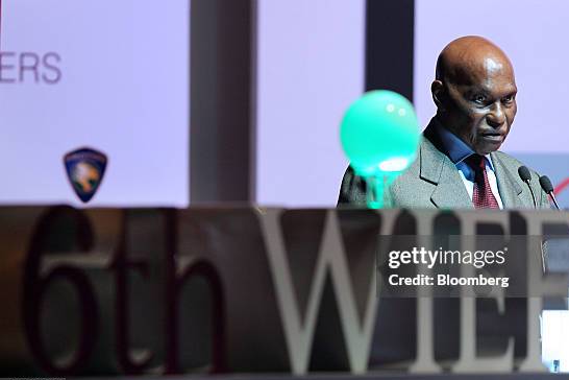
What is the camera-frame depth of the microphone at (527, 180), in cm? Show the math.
Opposite edges: (518, 167), (537, 206)
Actual size across the view ≈ 8.3 cm
Size in the image = √((537 - 518)² + (206 - 167)²) = 43 px
Focal length ≈ 4520 px
Distance from the camera = focal length × actual size / size in the image = 4520 × 8.3 / 43 = 872.5 cm
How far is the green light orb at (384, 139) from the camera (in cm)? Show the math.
Opposite edges: (379, 89), (379, 176)
Actual size across the view ≈ 15.4 cm
Size in the image = 176 - 89 = 87 px
Distance from the camera = focal length × actual size / size in the image = 4520 × 15.4 / 87 = 800.1 cm
